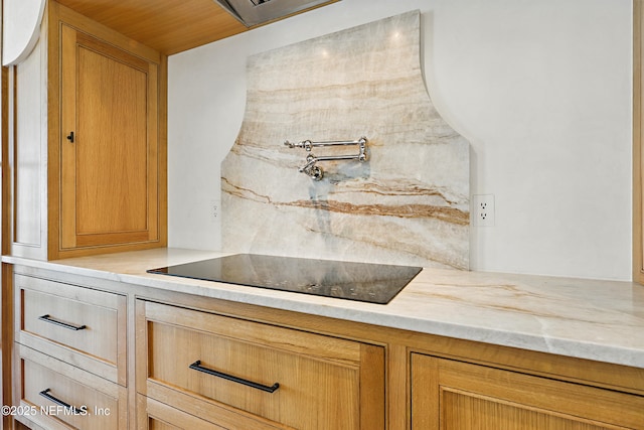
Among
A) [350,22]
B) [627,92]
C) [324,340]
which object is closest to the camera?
[324,340]

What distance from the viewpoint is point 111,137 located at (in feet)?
5.79

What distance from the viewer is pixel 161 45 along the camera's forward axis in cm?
191

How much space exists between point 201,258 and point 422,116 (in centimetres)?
108

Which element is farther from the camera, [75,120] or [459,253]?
[75,120]

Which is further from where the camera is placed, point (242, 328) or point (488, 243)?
point (488, 243)

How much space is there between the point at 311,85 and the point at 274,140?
293mm

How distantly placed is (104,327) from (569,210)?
5.31 ft

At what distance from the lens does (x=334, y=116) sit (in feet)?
4.92

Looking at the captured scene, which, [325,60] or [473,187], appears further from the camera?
[325,60]

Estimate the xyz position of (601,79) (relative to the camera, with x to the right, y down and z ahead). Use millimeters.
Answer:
(855, -416, 1102)

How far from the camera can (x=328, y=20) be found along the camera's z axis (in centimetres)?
152

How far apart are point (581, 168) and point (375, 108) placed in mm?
720

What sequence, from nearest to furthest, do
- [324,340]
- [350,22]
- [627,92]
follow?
[324,340]
[627,92]
[350,22]

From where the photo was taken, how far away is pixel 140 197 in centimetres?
191

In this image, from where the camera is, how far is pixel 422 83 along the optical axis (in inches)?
52.2

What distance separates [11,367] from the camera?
165cm

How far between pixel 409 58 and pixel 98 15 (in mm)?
1394

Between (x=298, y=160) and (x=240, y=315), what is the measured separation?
2.61 feet

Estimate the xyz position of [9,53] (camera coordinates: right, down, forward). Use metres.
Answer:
(-1.40, -0.72, 1.62)

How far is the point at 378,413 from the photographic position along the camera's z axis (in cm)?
81

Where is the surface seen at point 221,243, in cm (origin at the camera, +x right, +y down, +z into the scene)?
(-50, 14, 180)

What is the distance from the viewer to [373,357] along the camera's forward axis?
0.81m
